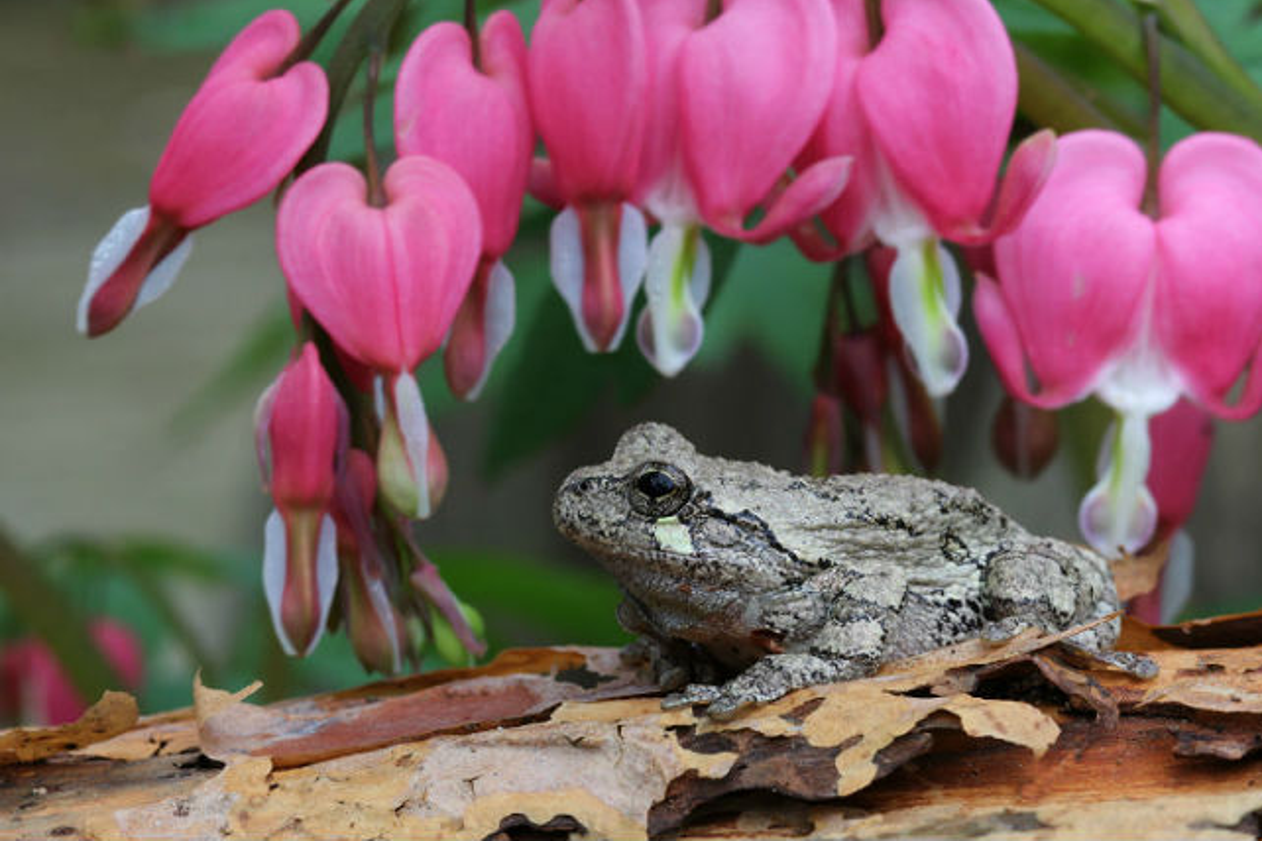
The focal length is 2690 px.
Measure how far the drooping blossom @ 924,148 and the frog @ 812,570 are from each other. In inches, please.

1.7

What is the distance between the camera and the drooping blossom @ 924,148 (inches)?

8.1

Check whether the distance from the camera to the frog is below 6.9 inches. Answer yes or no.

No.

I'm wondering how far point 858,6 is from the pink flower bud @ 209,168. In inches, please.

2.1

